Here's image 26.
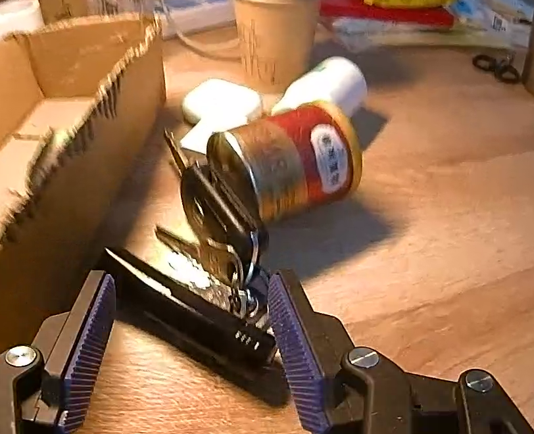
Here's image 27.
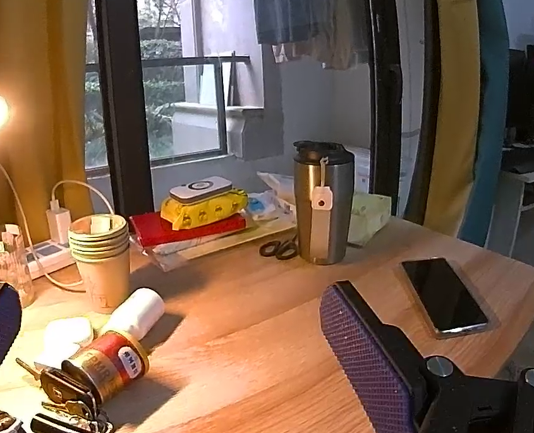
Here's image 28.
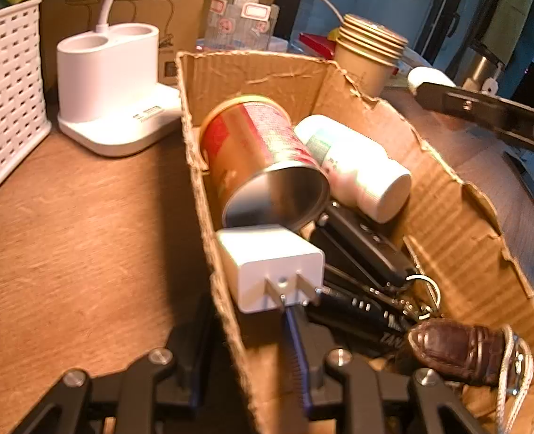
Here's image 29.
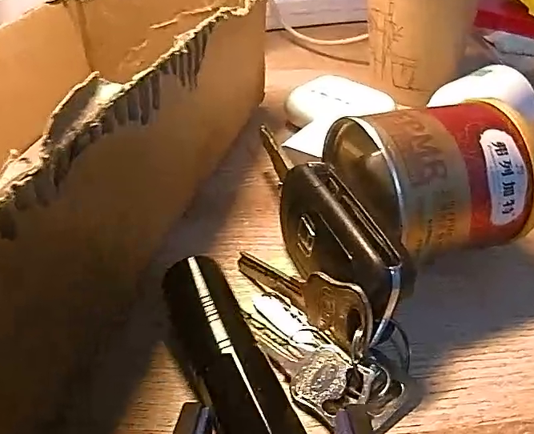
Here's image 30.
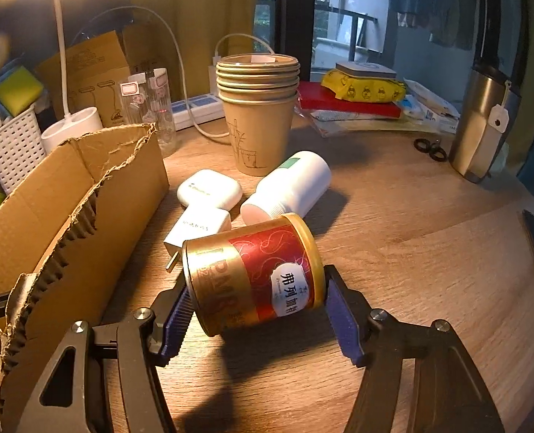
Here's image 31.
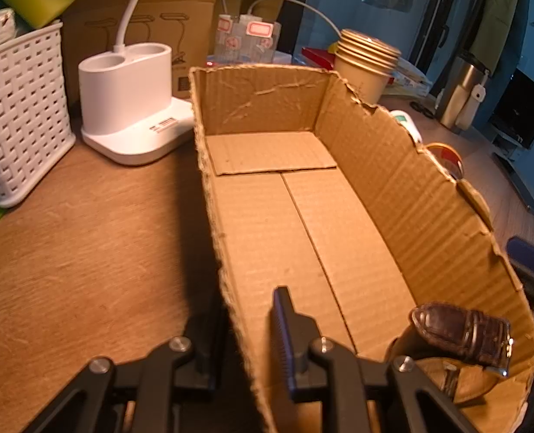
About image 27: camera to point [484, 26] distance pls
approx. 92.6 cm
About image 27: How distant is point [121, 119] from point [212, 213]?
approx. 27.1 cm
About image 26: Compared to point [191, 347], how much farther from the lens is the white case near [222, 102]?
approx. 10.1 cm
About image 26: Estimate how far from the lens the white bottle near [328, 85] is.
approx. 24.7 cm
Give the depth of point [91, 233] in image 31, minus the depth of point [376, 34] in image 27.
-95.1 cm
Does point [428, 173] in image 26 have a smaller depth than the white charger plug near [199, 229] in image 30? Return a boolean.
false
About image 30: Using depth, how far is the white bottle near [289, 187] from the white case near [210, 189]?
approx. 6.7 cm
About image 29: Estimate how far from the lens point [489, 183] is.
approx. 14.2 cm
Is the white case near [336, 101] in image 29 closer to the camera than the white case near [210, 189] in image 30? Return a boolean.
false
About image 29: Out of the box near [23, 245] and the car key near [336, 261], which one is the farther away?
the car key
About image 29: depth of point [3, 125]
approx. 22.2 cm
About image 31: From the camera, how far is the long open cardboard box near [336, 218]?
approx. 17.8 cm
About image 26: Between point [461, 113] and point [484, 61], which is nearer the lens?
point [461, 113]
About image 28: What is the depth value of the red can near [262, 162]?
approx. 12.2 cm
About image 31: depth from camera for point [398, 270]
approx. 15.7 cm
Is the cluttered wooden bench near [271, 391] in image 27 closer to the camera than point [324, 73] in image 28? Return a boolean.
false
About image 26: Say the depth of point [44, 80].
approx. 27.3 cm
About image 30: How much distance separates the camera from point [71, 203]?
approx. 18.2 cm
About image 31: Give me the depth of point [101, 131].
approx. 18.0 cm
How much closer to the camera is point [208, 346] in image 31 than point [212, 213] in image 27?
55.3 cm
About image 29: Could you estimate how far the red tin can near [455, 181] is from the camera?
approx. 13.9 cm
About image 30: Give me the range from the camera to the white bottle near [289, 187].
approx. 15.9 cm
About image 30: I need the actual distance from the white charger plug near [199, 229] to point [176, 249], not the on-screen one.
approx. 2.2 cm
